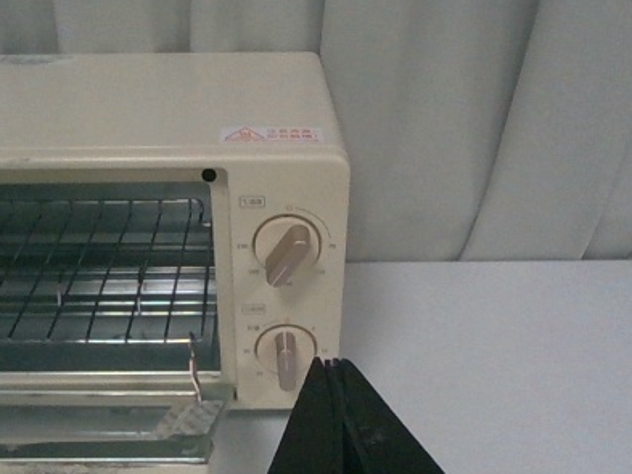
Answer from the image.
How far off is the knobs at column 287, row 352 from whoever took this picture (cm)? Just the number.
37
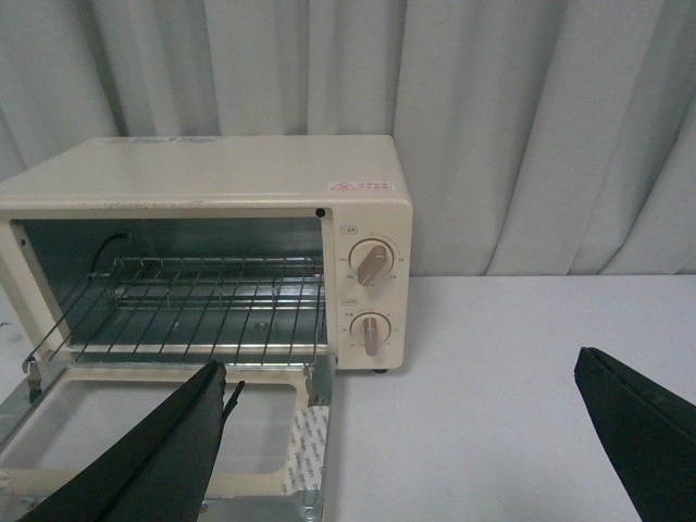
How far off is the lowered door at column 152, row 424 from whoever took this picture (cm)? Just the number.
8
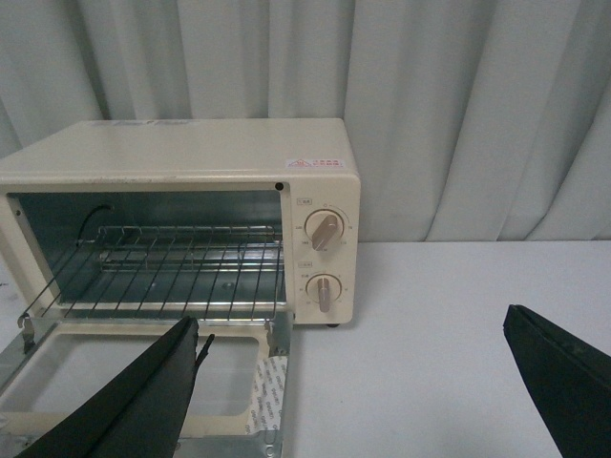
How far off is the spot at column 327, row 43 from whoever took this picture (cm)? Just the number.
45
